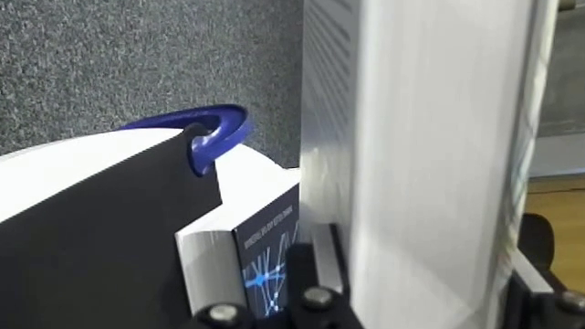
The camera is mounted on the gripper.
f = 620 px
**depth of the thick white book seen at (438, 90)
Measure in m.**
0.129 metres

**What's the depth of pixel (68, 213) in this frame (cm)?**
33.6 centimetres

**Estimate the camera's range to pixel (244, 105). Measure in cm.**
227.2 centimetres

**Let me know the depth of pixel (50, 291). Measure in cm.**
31.8 centimetres

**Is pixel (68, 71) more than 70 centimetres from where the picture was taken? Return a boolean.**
True

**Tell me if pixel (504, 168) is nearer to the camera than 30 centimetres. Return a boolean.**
True

